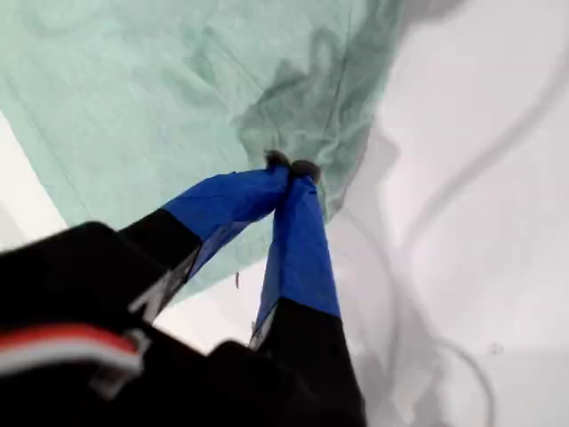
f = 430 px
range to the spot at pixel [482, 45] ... 7 inches
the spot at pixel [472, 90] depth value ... 7 inches
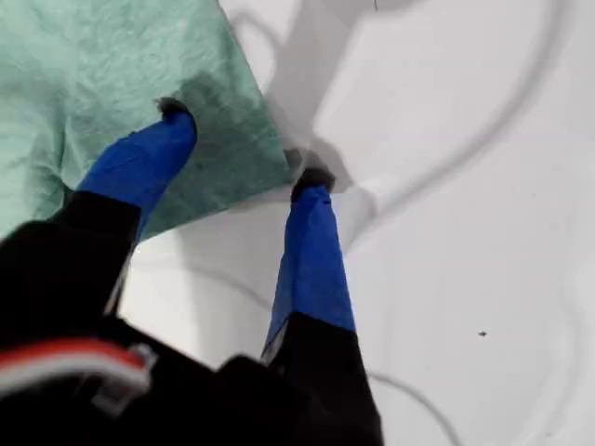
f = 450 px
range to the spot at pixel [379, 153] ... 7 inches
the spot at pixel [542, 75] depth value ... 7 inches
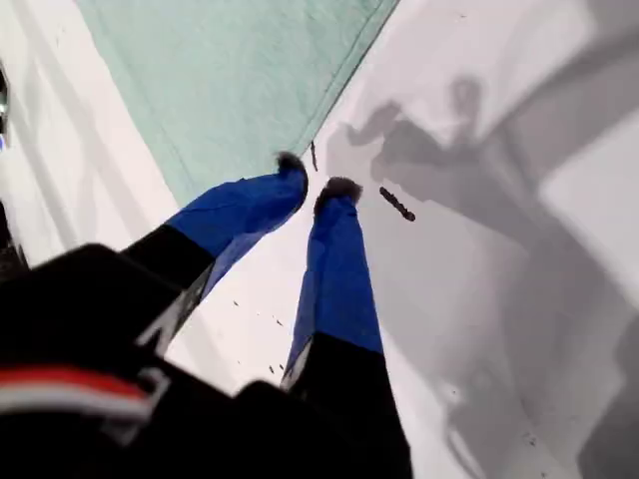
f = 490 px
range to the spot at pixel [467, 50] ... 5 inches
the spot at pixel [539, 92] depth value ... 4 inches
